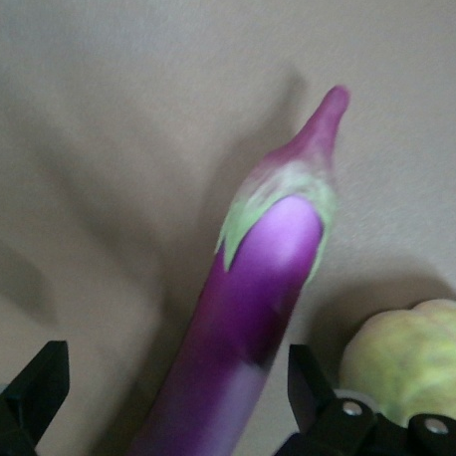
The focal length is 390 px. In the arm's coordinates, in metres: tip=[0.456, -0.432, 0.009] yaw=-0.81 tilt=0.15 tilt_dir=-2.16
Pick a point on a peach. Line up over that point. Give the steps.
Peach: at (434, 361)
Spot straight below the gripper: (179, 367)
Error right in the picture ≈ 0.095 m
Error up in the picture ≈ 0.014 m
Picture right, in the arm's axes = (cos(yaw), sin(yaw)) = (cos(-0.81), sin(-0.81)) = (0.689, -0.724)
Picture up, in the arm's axes = (-sin(yaw), cos(yaw)) = (0.724, 0.689)
Move = error right · picture right + error up · picture up = 0.095 · (0.689, -0.724) + 0.014 · (0.724, 0.689) = (0.076, -0.059) m
Target = tip + move = (0.456, -0.432) + (0.076, -0.059) = (0.532, -0.491) m
Length of the move = √(0.076² + (-0.059)²) = 0.096 m
Lined up already (within 0.02 m)? 0.096 ≥ 0.02, so no
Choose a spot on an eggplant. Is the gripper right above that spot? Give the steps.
Eggplant: at (265, 287)
Spot straight below the gripper: (179, 367)
Error right in the picture ≈ 0.032 m
Error up in the picture ≈ 0.045 m
Picture right, in the arm's axes = (cos(yaw), sin(yaw)) = (cos(-0.81), sin(-0.81)) = (0.689, -0.724)
Picture up, in the arm's axes = (-sin(yaw), cos(yaw)) = (0.724, 0.689)
Move = error right · picture right + error up · picture up = 0.032 · (0.689, -0.724) + 0.045 · (0.724, 0.689) = (0.055, 0.008) m
Target = tip + move = (0.456, -0.432) + (0.055, 0.008) = (0.511, -0.424) m
Length of the move = √(0.055² + 0.008²) = 0.056 m
Lined up (within 0.02 m)? 0.056 ≥ 0.02, so no
